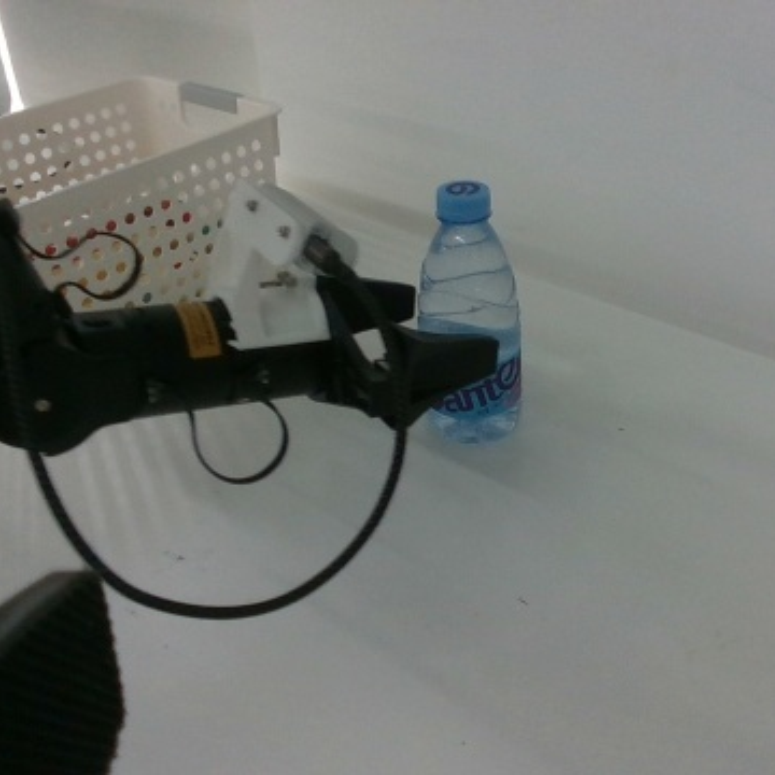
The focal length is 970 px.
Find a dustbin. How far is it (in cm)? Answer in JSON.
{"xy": [97, 138], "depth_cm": 85.9}
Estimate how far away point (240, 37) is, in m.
1.021
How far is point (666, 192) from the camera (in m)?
0.766
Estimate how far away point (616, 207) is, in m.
0.803
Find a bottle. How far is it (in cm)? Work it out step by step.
Position in the image: (472, 321)
Endpoints: (468, 181), (468, 442)
Span in pixels = 442 − 181 = 261 px
Physical span ≈ 16.7 cm
Depth = focal length × physical span / span in pixels = 970 × 16.7 / 261 = 62.1 cm
